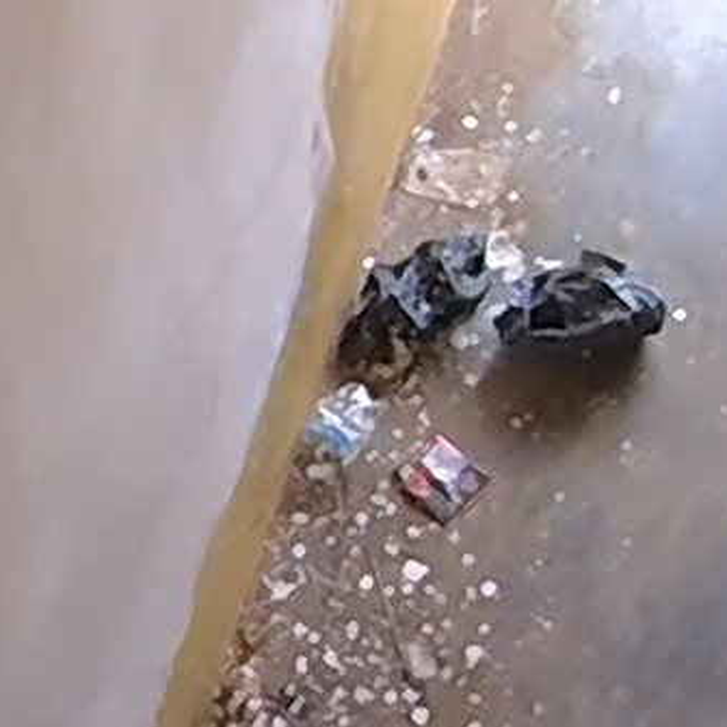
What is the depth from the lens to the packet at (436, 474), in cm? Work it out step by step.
Edge pixels: (413, 456), (466, 509)
Real size across the view ≈ 9.1 cm
Size in the image = √((466 − 413)² + (509 − 456)²) = 75 px
Focal length ≈ 1360 px
Depth = focal length × real size / size in the image = 1360 × 9.1 / 75 = 165.0 cm
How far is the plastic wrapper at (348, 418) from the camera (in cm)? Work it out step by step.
Edge pixels: (364, 385), (326, 451)
Real size across the view ≈ 9.3 cm
Size in the image = √((364 − 326)² + (451 − 385)²) = 76 px
Depth = focal length × real size / size in the image = 1360 × 9.3 / 76 = 166.4 cm
